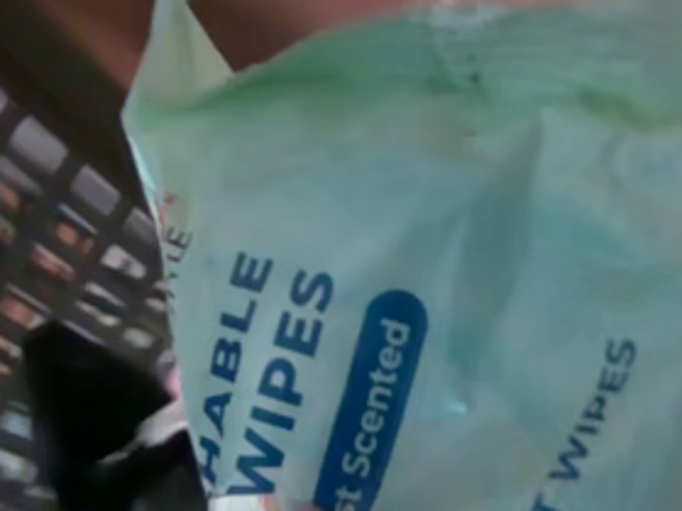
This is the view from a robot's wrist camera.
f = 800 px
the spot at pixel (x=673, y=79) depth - 0.08 m.
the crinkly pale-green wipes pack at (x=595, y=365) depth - 0.08 m.
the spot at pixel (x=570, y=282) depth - 0.08 m.
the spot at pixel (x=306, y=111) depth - 0.09 m.
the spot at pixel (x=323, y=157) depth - 0.08 m.
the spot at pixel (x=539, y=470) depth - 0.08 m.
